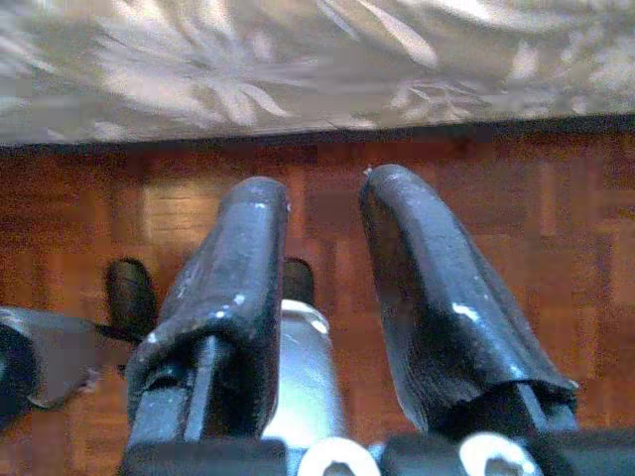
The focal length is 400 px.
estimated depth of point (546,50):
0.335m
deeper object, point (63,25) vs point (536,86):
point (536,86)
which farther point (494,230) vs point (260,264):
point (494,230)
sensor-to-point (382,48) distance:
0.310m
point (142,218) camera depth:
0.654m
point (546,50) ↔ point (536,86) distance:
0.064m
